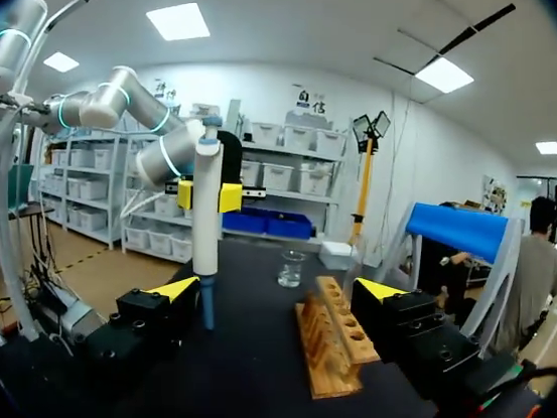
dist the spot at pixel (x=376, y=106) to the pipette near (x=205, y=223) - 3.00 meters.
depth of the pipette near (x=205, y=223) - 0.17 meters.
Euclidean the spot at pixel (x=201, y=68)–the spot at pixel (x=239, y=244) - 2.66 meters.
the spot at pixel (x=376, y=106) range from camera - 2.43 meters.
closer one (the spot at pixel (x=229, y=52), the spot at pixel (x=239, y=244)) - The spot at pixel (x=239, y=244).
